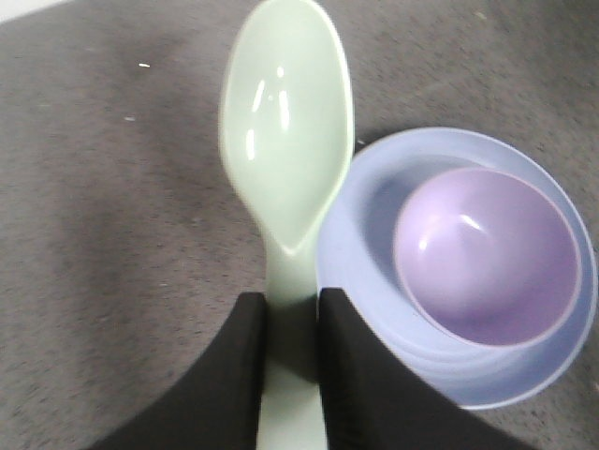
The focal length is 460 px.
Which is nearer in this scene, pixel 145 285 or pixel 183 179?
pixel 145 285

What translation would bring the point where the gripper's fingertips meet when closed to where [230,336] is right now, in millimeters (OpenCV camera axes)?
(-12, -4, -28)

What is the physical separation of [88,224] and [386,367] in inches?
14.17

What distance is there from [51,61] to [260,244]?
26.7 cm

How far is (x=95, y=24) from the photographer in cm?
45.5

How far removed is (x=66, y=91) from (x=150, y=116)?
3.22 inches

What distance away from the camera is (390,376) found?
0.260ft

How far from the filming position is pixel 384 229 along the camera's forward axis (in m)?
0.384

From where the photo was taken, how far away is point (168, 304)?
1.215 ft

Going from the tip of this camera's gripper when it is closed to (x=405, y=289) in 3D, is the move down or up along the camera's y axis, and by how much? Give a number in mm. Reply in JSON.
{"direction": "down", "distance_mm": 28}

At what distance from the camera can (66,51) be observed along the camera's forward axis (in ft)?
1.456

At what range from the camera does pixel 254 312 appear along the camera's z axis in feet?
0.334

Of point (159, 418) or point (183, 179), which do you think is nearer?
point (159, 418)

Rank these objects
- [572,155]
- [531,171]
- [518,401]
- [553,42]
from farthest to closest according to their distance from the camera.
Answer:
[553,42], [572,155], [531,171], [518,401]

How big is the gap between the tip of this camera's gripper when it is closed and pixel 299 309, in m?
0.011

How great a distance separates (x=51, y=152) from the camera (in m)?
0.410

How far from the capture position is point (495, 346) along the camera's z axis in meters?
0.304

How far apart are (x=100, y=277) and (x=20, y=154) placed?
0.136m

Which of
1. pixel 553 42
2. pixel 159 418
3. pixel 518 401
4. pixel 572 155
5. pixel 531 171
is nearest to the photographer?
pixel 159 418

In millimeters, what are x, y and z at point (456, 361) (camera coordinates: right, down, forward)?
(124, 116, 351)

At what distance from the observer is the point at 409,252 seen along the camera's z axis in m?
0.376

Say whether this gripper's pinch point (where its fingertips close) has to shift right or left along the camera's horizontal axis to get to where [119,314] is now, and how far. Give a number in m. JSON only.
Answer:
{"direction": "left", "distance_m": 0.135}

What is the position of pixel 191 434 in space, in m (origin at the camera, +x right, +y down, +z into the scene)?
(-0.013, 0.030, 0.062)

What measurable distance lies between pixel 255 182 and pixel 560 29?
485 millimetres

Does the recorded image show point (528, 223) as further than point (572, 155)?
No

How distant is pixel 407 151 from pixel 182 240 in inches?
8.02

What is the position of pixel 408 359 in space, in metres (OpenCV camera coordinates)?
(0.087, 0.114, 0.348)
